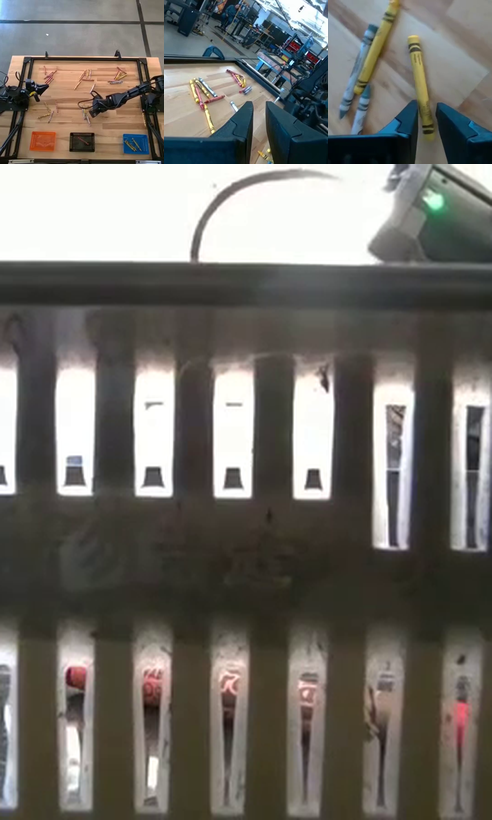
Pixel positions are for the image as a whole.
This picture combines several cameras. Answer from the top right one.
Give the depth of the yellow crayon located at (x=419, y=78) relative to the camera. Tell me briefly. 105 mm or so.
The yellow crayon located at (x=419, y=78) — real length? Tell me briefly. I make the yellow crayon located at (x=419, y=78) about 76 mm.
